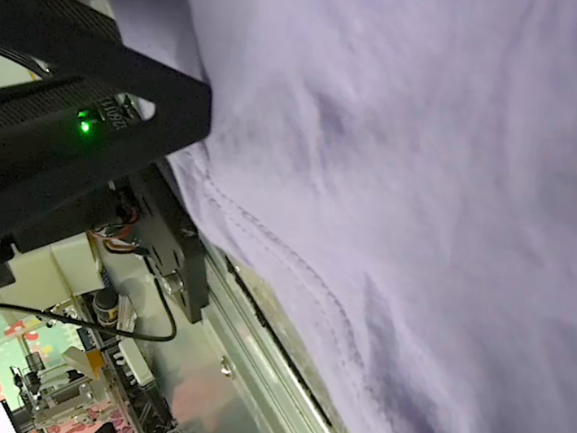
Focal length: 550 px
- the point at 289,274 depth estimate (cm): 14.5
- farther target (the point at 225,354, the point at 255,215): point at 225,354
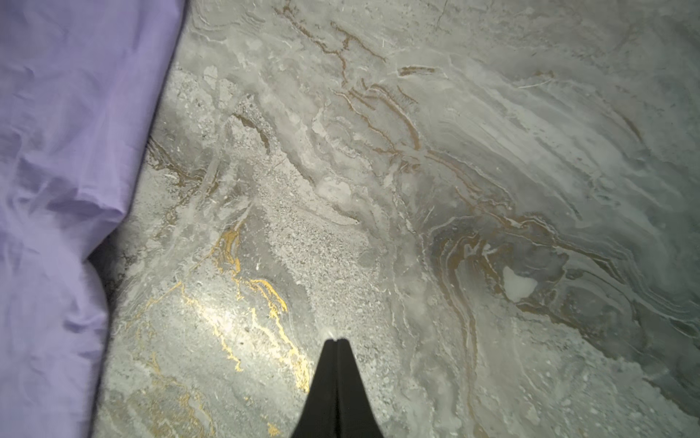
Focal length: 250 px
- the point at 419,294 depth estimate (cm): 16.2
- farther target (the point at 467,130, the point at 71,86): point at 71,86
